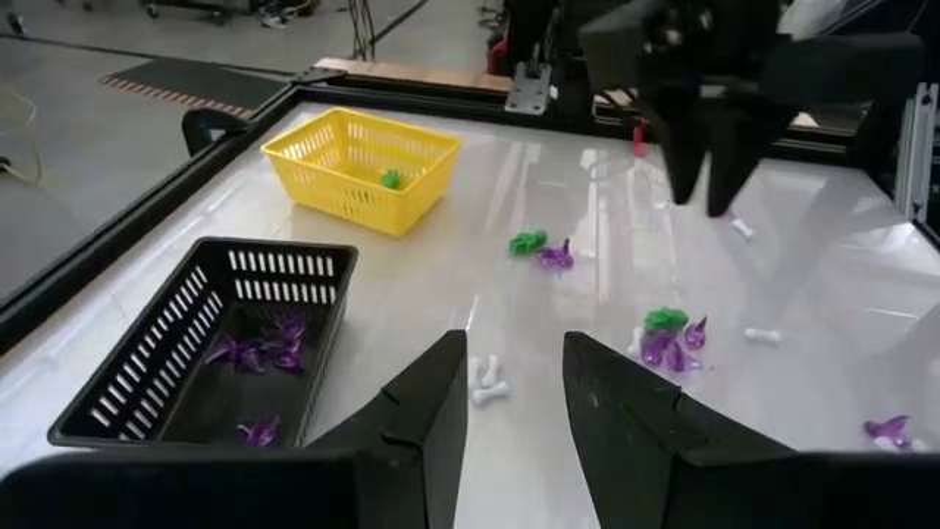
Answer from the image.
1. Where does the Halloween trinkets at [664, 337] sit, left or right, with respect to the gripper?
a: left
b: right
b: right
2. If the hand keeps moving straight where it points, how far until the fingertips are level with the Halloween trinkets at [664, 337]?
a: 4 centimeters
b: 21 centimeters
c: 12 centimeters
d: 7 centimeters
b: 21 centimeters
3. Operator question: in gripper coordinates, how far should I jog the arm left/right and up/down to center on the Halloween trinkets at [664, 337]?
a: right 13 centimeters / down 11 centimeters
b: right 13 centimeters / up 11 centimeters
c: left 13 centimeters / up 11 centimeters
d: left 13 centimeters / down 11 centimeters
a: right 13 centimeters / down 11 centimeters
